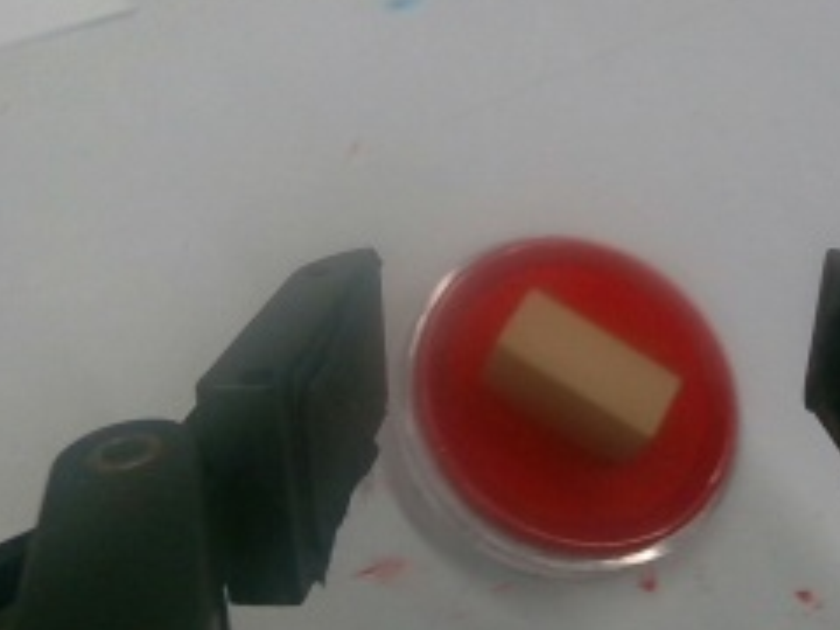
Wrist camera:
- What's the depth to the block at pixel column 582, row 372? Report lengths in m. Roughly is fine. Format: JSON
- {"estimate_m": 0.14}
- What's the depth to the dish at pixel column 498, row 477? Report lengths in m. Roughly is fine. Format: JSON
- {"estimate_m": 0.15}
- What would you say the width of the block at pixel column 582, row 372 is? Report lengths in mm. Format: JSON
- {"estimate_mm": 23}
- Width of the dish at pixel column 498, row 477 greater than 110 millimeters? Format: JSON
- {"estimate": false}
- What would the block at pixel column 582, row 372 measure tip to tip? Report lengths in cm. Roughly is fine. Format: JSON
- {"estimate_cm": 4}
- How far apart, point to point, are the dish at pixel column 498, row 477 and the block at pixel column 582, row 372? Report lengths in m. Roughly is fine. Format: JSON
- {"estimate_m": 0.03}
